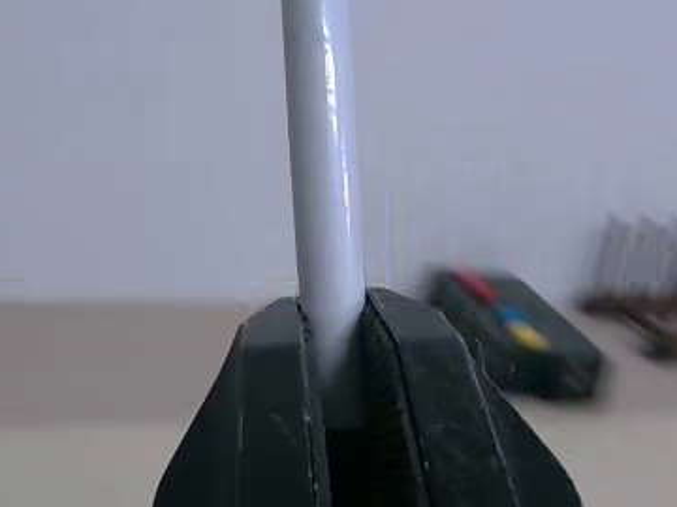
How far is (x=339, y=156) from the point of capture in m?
0.10

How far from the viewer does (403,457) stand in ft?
0.22

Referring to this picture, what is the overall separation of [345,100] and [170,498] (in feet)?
0.18

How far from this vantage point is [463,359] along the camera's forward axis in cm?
7.6

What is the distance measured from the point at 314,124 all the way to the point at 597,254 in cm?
71.3

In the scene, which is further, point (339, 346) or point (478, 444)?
point (339, 346)

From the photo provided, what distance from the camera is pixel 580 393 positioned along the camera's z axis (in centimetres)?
55.8

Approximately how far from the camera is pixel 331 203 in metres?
0.09

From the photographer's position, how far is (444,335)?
0.262 ft

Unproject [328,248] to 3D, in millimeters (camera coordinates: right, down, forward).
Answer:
(-1, -1, 93)

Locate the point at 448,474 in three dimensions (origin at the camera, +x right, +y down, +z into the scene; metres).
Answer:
(0.009, 0.018, 0.062)

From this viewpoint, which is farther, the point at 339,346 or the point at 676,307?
the point at 676,307

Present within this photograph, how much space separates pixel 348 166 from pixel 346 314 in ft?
0.06

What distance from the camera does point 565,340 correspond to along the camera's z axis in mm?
585

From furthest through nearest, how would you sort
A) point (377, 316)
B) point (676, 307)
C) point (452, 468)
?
point (676, 307) > point (377, 316) > point (452, 468)

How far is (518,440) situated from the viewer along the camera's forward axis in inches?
2.68

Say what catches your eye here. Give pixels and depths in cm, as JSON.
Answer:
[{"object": "white marker", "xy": [318, 111], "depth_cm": 9.5}]
